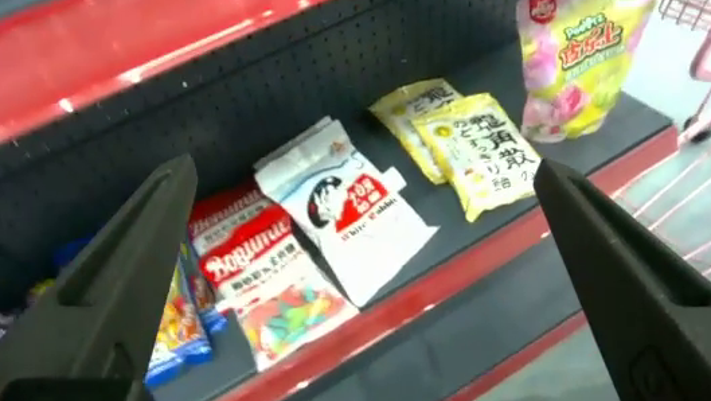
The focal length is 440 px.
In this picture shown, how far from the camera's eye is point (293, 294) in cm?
51.1

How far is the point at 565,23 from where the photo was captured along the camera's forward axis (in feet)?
1.74

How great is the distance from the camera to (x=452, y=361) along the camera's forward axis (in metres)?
0.86

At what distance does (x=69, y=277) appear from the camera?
8.0cm

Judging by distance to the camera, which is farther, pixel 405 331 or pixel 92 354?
pixel 405 331

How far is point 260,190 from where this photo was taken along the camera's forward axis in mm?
616

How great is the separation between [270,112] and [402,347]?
20.99 inches

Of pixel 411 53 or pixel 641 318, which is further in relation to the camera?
pixel 411 53

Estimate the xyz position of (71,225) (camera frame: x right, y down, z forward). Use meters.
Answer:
(-0.380, 0.034, 0.571)

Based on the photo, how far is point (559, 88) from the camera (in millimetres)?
567

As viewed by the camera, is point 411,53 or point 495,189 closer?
point 495,189

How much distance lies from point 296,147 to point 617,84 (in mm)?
434

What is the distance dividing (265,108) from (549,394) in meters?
0.78

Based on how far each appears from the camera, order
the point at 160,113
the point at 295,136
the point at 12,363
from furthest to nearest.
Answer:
1. the point at 295,136
2. the point at 160,113
3. the point at 12,363

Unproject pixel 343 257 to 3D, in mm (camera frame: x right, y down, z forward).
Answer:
(-16, 69, 529)

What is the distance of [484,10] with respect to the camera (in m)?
0.70

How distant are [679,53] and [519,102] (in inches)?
37.06

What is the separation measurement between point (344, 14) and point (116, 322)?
0.57 metres

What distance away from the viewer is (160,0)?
17.3cm

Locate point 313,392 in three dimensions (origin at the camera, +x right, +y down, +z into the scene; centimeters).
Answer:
(-8.1, 36.6, 84.5)

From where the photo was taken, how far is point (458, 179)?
0.58m

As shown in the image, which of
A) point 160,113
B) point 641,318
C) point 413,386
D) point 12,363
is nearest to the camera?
point 12,363

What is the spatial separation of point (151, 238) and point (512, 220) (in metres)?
0.53
